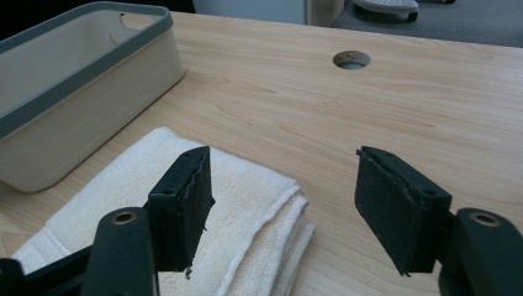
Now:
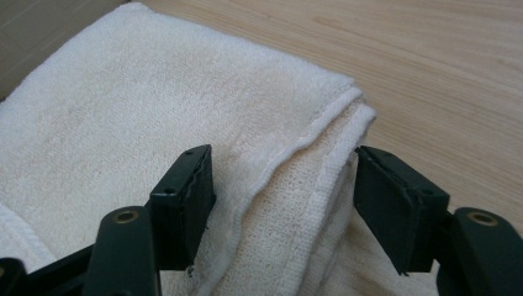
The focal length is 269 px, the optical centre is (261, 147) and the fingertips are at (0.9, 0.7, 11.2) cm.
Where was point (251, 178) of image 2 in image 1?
[241, 241]
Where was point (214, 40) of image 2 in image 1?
[215, 157]
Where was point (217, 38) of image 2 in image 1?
[217, 156]
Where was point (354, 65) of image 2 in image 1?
[306, 161]
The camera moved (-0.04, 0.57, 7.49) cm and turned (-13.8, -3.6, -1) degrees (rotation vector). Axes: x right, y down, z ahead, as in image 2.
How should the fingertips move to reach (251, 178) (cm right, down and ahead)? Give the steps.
In image 1: (241, 241)
Lens distortion: small
Without the rotation = (241, 241) rotated by (13.8, 3.6, 1) degrees = (258, 172)
Disparity in x = 258 − 251 = 7 px, too small to triangulate
Depth ≈ 9.2 cm
Right of the camera = (x − centre x) × depth / focal length = (251 − 261) × 9.2 / 269 = -0.3 cm
Down from the camera = (y − centre y) × depth / focal length = (178 − 147) × 9.2 / 269 = 1.1 cm
From the fingertips = (right, down, depth) − fingertips = (-0.3, 1.1, 9.2) − (0.9, 0.7, 11.2) = (-1.2, 0.4, -2.0) cm
Between the fingers? yes
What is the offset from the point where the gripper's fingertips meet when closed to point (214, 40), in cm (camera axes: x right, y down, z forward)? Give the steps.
In image 1: (215, 157)
Lens distortion: small
Without the rotation = (215, 157) rotated by (13.8, 3.6, 1) degrees = (232, 91)
Disparity in y = 91 − 40 = 51 px
Pixels from centre = 91 − 147 = -56 px
Depth = (focal length × move down − pixels from centre × move ahead) / disparity = (269 × 0.57 − (-56) × 7.49) / 51 = (153.33 − (-419.44)) / 51 = 572.77 / 51 = 11.2 cm
Right of the camera = (x − centre x) × depth / focal length = (214 − 261) × 11.2 / 269 = -2.0 cm
Down from the camera = (y − centre y) × depth / focal length = (40 − 147) × 11.2 / 269 = -4.5 cm
From the fingertips = (right, down, depth) − fingertips = (-2.0, -4.5, 11.2) − (0.9, 0.7, 11.2) = (-2.9, -5.2, 0.0) cm
Between the fingers? no
